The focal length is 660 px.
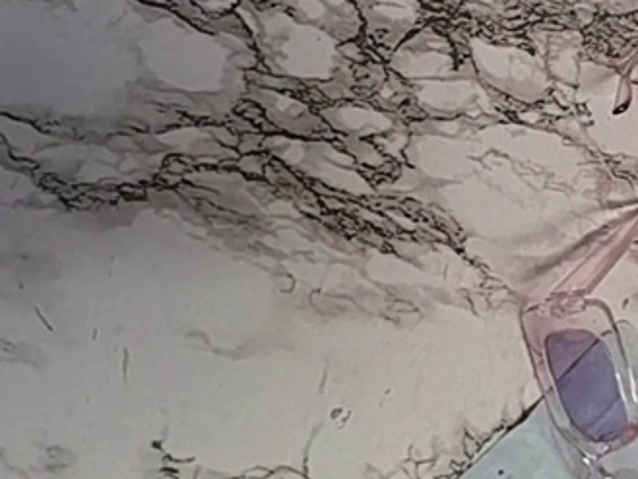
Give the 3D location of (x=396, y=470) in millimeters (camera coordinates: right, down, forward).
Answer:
(30, 85, 234)

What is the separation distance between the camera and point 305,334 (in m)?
0.224

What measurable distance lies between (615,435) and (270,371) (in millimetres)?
166

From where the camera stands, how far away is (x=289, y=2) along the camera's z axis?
0.752ft

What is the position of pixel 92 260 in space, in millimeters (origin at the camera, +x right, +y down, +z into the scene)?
(-72, 7, 201)

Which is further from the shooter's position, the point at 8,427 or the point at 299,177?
the point at 299,177

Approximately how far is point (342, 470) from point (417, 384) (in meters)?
0.042

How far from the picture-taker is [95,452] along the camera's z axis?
0.649 ft

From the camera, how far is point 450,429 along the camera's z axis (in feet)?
0.794

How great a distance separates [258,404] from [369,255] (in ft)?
0.213

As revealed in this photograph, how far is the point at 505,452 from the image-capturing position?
0.821 feet

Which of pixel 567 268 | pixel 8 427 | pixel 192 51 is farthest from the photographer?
pixel 567 268

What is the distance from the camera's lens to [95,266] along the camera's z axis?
0.201 meters

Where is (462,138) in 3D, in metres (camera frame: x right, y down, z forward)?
(0.056, -0.039, 0.250)

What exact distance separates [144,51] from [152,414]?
4.80 inches

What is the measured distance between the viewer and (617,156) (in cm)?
28.0

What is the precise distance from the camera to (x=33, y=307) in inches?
7.62

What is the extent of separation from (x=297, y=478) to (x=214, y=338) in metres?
0.059

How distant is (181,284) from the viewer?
0.690ft

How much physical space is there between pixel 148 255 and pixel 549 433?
0.588ft

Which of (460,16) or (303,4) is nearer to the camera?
(303,4)

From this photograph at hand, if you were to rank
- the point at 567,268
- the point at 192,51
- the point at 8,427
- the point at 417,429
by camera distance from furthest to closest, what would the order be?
1. the point at 567,268
2. the point at 417,429
3. the point at 192,51
4. the point at 8,427

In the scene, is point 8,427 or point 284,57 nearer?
point 8,427
